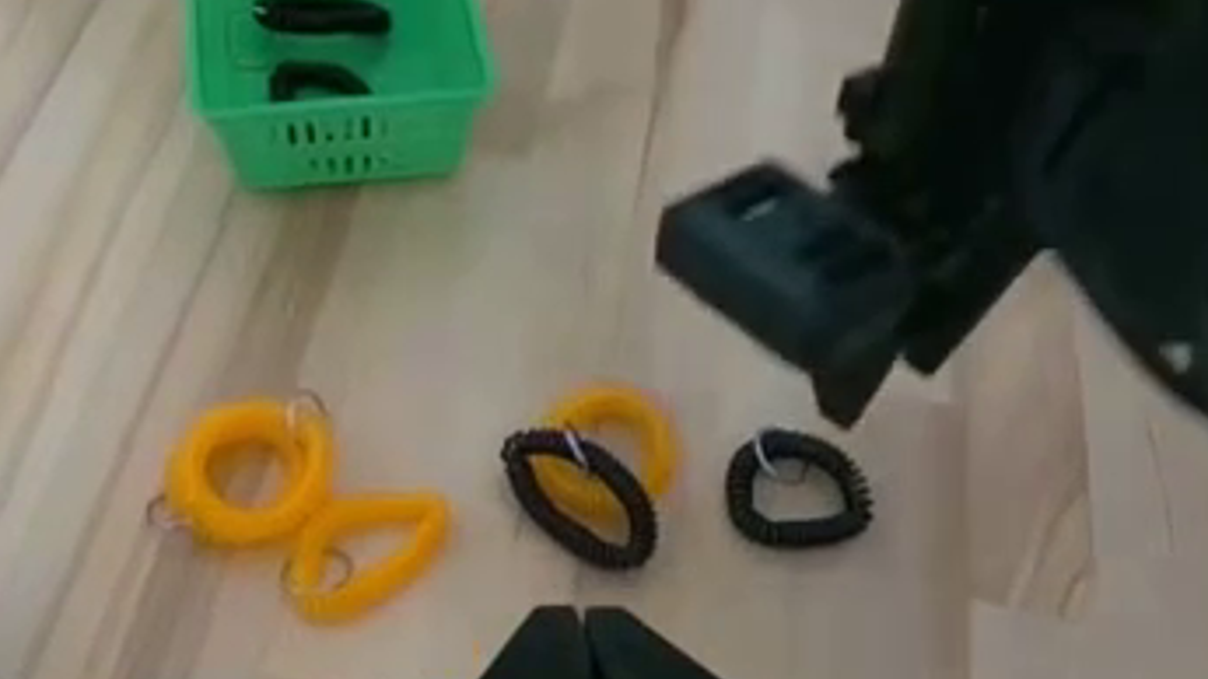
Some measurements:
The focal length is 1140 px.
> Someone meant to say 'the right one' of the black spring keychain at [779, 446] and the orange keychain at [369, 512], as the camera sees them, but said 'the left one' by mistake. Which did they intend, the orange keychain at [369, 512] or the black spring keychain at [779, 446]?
the black spring keychain
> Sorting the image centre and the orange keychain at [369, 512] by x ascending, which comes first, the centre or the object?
the object
